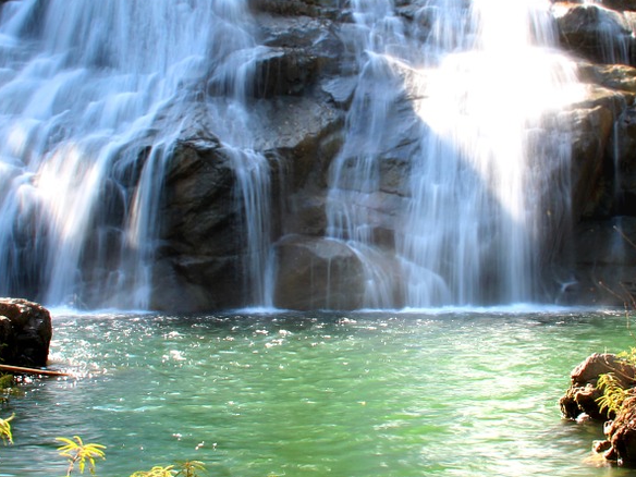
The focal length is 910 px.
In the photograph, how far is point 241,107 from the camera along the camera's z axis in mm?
19669

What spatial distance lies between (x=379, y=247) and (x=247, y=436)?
1030 centimetres

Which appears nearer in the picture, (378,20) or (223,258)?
(223,258)

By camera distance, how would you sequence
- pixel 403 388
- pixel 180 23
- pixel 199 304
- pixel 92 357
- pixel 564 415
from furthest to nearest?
pixel 180 23, pixel 199 304, pixel 92 357, pixel 403 388, pixel 564 415

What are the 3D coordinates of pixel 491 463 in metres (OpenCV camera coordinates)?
(1.42, 1.83, 7.44)

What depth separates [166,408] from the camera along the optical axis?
945 cm

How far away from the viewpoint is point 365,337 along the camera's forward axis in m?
14.1

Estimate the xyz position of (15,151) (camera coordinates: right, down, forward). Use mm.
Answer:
(-6175, -1797, 19175)

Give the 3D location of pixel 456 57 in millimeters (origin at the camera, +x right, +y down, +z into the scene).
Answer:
(3265, -4260, 21041)

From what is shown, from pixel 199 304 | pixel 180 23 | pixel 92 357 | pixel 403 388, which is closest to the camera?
pixel 403 388

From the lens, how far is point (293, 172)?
18780mm

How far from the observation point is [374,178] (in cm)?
1911

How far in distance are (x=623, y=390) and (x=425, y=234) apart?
1088 centimetres

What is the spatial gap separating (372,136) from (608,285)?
19.2 feet

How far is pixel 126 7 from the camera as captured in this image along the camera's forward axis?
871 inches

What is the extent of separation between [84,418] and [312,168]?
10.8 m

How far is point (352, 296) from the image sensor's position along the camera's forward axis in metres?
17.7

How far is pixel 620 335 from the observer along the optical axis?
44.6ft

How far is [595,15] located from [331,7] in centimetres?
631

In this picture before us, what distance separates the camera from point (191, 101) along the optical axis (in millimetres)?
19509

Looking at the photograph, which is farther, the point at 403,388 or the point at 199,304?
the point at 199,304

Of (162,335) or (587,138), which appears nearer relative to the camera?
(162,335)

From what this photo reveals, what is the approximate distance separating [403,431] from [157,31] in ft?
50.6
